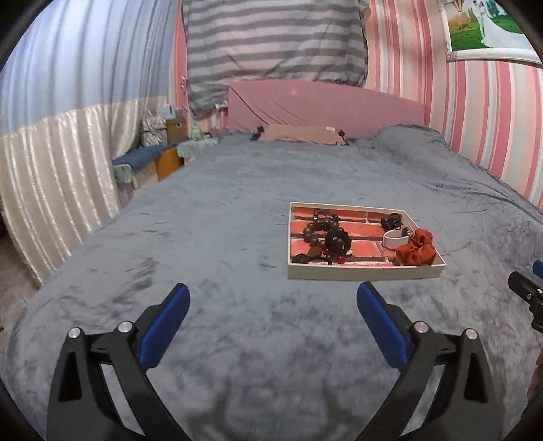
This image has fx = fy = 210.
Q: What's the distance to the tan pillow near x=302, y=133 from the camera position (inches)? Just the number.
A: 65.2
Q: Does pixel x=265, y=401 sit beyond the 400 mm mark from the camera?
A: no
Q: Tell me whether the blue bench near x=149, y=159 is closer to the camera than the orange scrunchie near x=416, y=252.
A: no
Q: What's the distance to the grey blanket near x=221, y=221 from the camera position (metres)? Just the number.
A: 0.518
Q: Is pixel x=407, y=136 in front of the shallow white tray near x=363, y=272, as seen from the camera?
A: no
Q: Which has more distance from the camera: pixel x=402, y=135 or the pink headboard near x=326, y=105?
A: pink headboard near x=326, y=105
